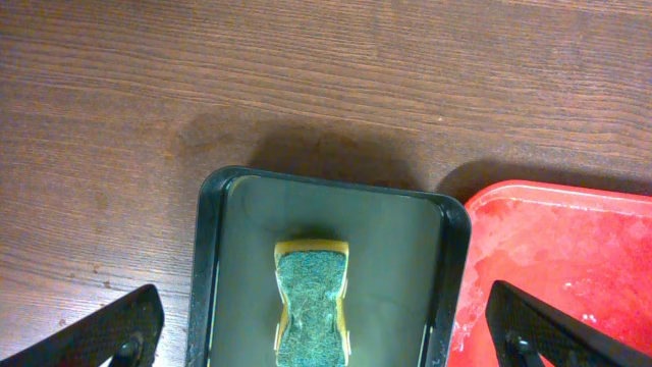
Of the red tray near (x=562, y=236) and the sponge near (x=311, y=343), the manipulator's fingertips sit nearer to the sponge.
